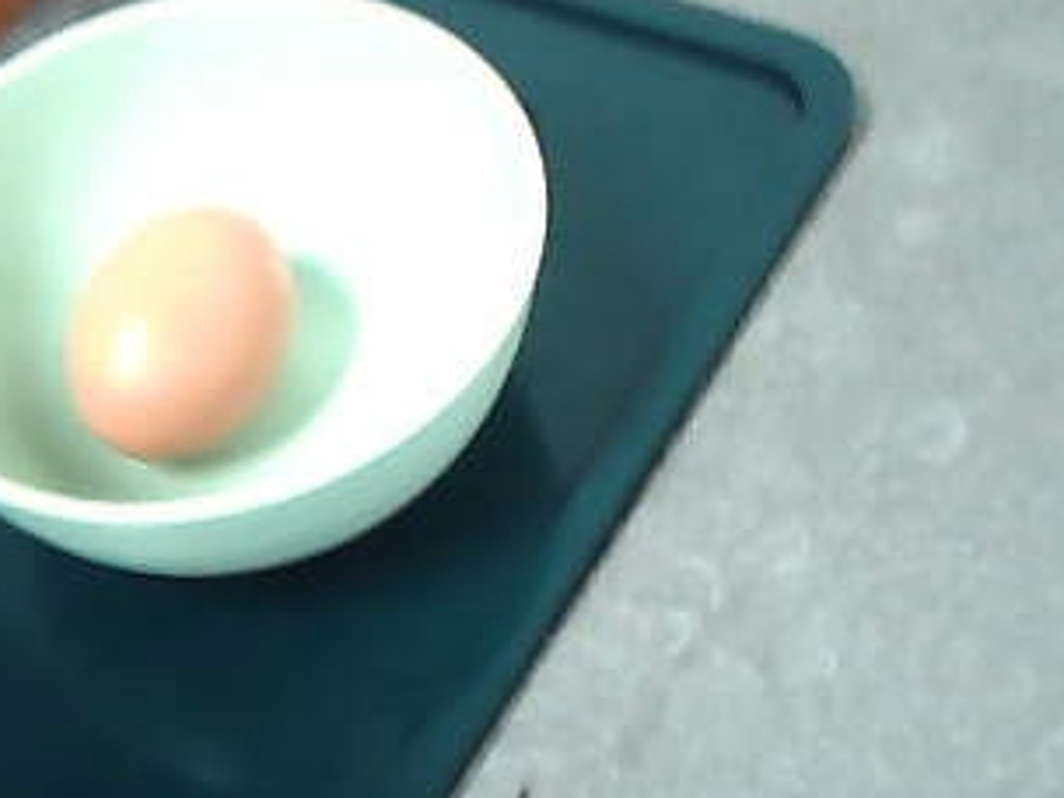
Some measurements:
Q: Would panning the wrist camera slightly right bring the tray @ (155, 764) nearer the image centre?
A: no
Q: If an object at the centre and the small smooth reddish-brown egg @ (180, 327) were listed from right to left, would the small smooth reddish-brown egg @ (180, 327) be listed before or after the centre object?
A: after
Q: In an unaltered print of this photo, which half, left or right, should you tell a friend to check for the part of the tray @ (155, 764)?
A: left
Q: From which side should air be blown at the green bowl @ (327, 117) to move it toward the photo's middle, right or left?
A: left
